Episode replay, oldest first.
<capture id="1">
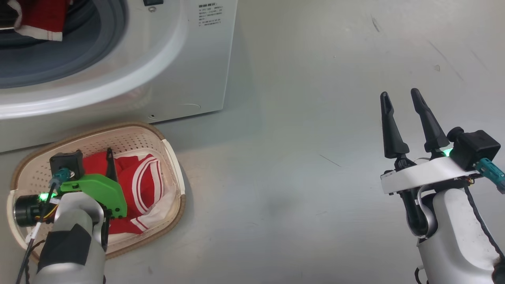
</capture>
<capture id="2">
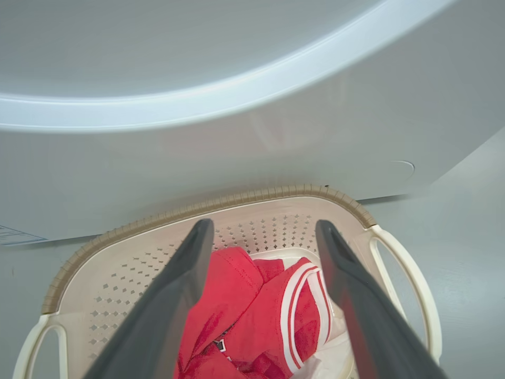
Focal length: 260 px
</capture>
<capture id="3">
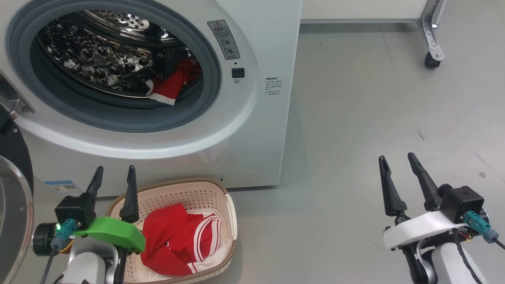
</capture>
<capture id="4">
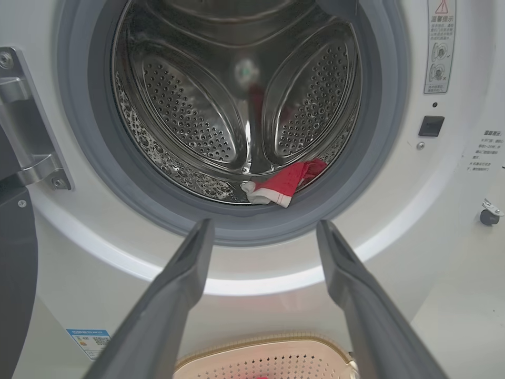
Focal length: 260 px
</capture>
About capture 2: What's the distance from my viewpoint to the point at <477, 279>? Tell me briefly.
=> Its depth is about 36.3cm.
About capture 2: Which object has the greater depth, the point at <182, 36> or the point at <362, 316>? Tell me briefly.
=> The point at <182, 36>, it's more distant.
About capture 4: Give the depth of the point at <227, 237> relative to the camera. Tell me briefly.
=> That's 33.8cm.
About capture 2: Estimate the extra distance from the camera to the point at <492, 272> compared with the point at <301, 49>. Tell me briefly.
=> About 22.3cm.
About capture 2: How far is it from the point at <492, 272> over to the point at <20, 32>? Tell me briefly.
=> roughly 59.6cm
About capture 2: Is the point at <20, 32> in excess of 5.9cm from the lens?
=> Yes.
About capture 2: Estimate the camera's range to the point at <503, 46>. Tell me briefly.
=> 13.9cm from the camera.
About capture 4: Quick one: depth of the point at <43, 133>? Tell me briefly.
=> The camera is 26.2cm from the point at <43, 133>.
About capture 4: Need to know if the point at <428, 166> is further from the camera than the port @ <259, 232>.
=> No.
